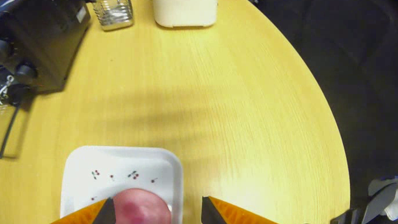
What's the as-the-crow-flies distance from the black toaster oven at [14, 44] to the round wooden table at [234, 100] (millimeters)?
Looks like 329 millimeters.
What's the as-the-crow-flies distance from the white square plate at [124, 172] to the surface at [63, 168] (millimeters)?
Looks like 97 millimeters.
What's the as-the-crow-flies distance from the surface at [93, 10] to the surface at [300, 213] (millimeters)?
Looks like 705 millimeters.
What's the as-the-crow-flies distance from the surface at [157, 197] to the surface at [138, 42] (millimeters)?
Looks like 318 millimeters.
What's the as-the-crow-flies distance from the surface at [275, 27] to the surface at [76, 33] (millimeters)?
Looks like 450 millimeters.
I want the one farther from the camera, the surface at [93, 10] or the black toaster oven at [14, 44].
The surface at [93, 10], it's more distant.
